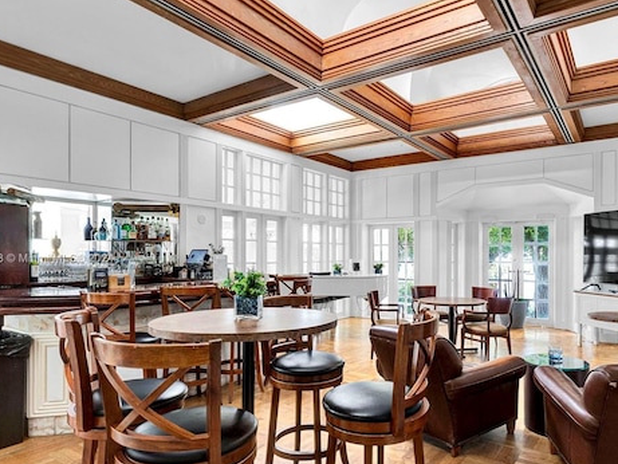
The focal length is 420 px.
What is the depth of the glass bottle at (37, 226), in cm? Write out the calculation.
Endpoints: (37, 210), (37, 239)
Physical size ≈ 30.0 cm
Size in pixels = 239 − 210 = 29 px
Depth = focal length × physical size / size in pixels = 420 × 30.0 / 29 = 434.5 cm
